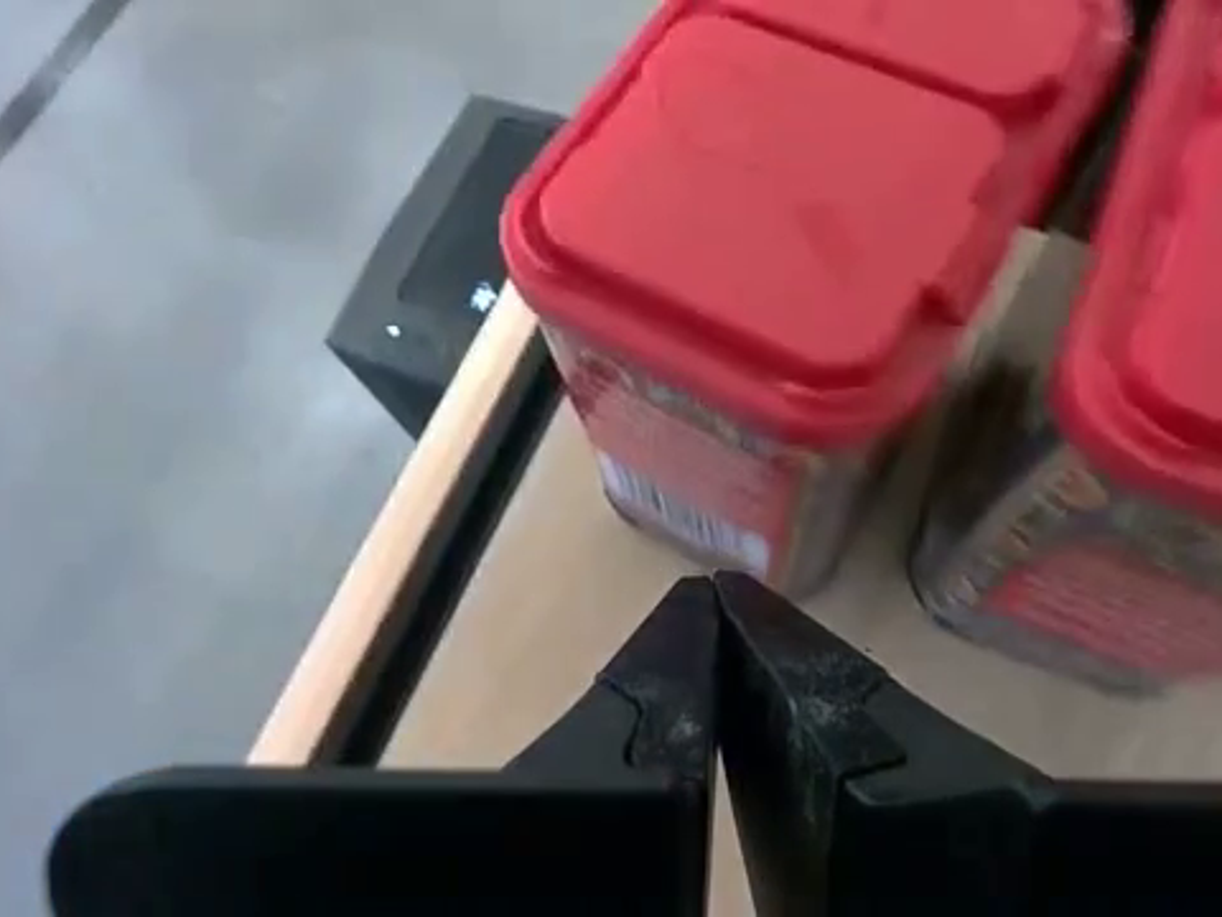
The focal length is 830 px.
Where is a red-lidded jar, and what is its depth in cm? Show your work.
Location: (782, 189)
Edge pixels: (591, 98), (969, 315)
Size in pixels = sqrt((969 - 591)^2 + (315 - 98)^2) = 436 px
Actual size ≈ 4.6 cm
Depth = focal length * actual size / size in pixels = 830 * 4.6 / 436 = 8.8 cm
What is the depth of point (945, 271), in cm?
7.8
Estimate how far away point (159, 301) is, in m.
1.32
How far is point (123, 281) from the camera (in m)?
1.35
